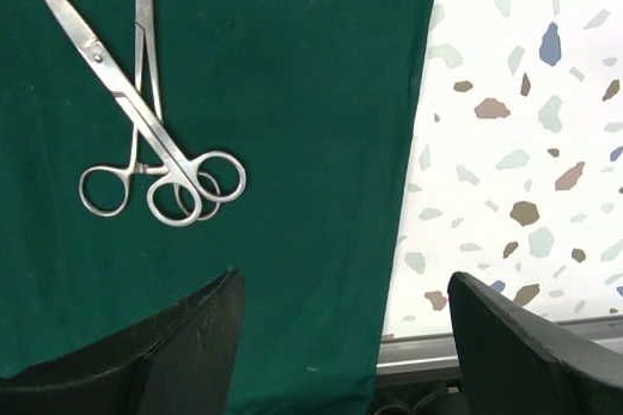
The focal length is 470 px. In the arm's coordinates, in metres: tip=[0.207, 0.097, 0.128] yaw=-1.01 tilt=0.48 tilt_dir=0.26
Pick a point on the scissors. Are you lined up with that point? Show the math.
Scissors: at (182, 172)
Spot straight below the gripper: (315, 172)
Error right in the picture ≈ -0.068 m
Error up in the picture ≈ 0.004 m
Picture right, in the arm's axes = (cos(yaw), sin(yaw)) = (cos(-1.01), sin(-1.01)) = (0.532, -0.847)
Picture up, in the arm's axes = (-sin(yaw), cos(yaw)) = (0.847, 0.532)
Move = error right * picture right + error up * picture up = -0.068 * (0.532, -0.847) + 0.004 * (0.847, 0.532) = (-0.033, 0.060) m
Target = tip + move = (0.207, 0.097) + (-0.033, 0.060) = (0.174, 0.157) m
Distance to move = sqrt((-0.033)^2 + 0.060^2) = 0.068 m
Lined up (within 0.02 m)? 0.068 >= 0.02, so no
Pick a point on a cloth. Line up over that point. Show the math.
Cloth: at (291, 34)
Spot straight below the gripper: (315, 172)
Error right in the picture ≈ -0.009 m
Error up in the picture ≈ 0.070 m
Picture right, in the arm's axes = (cos(yaw), sin(yaw)) = (cos(-1.01), sin(-1.01)) = (0.532, -0.847)
Picture up, in the arm's axes = (-sin(yaw), cos(yaw)) = (0.847, 0.532)
Move = error right * picture right + error up * picture up = -0.009 * (0.532, -0.847) + 0.070 * (0.847, 0.532) = (0.055, 0.045) m
Target = tip + move = (0.207, 0.097) + (0.055, 0.045) = (0.262, 0.142) m
Distance to move = sqrt(0.055^2 + 0.045^2) = 0.071 m
Lined up already (within 0.02 m)? 0.071 >= 0.02, so no
